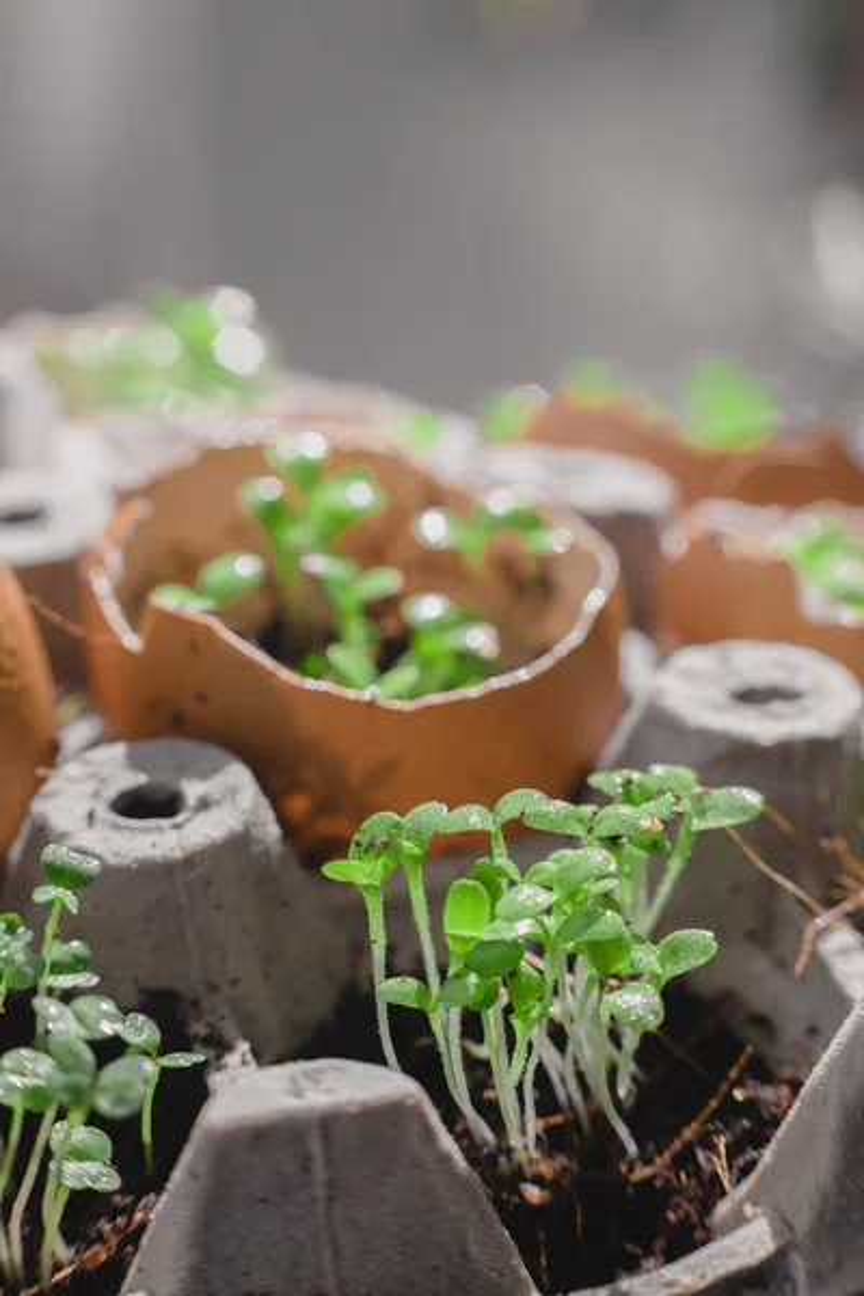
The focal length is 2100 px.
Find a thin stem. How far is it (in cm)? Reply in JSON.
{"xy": [29, 1193], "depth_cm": 14.5}
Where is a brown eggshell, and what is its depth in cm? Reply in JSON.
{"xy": [331, 720], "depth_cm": 15.6}
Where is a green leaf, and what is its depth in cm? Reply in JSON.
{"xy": [729, 407], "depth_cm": 24.3}
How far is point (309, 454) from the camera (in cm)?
17.6
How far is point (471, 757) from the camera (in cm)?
15.9
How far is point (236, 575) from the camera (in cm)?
16.6
